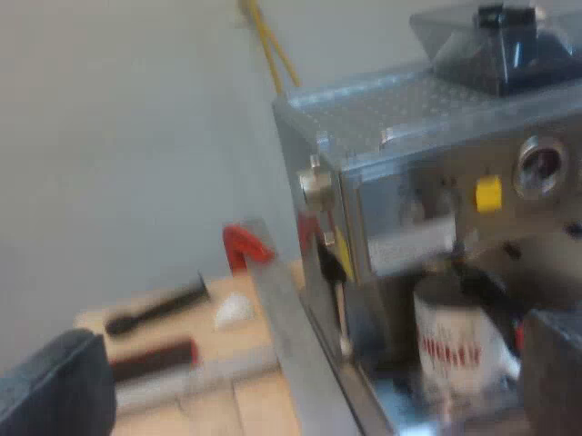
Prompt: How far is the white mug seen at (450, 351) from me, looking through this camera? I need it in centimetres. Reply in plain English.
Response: It's roughly 50.1 cm from the lens.

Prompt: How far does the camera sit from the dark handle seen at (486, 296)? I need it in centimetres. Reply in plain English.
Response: It's about 42.3 cm away.

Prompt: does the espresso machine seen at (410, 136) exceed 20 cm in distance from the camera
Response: Yes

